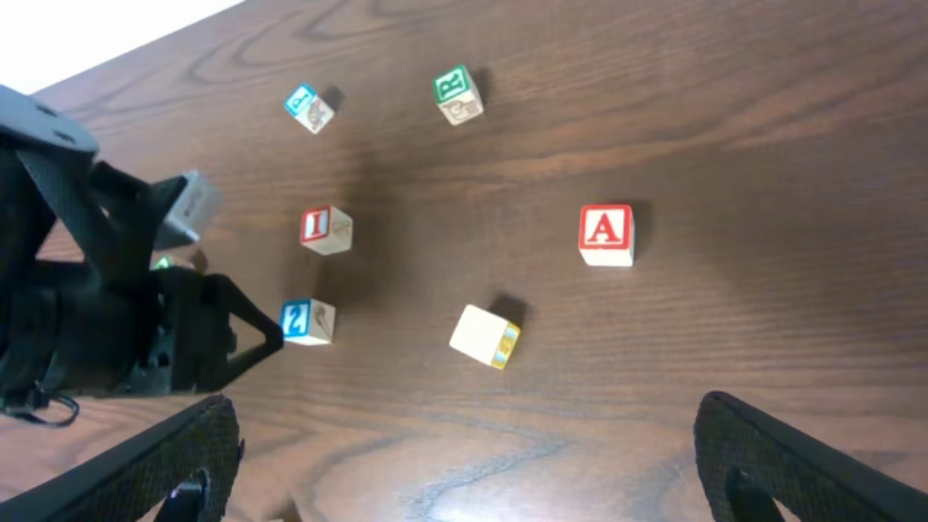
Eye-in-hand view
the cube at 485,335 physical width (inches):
1.5
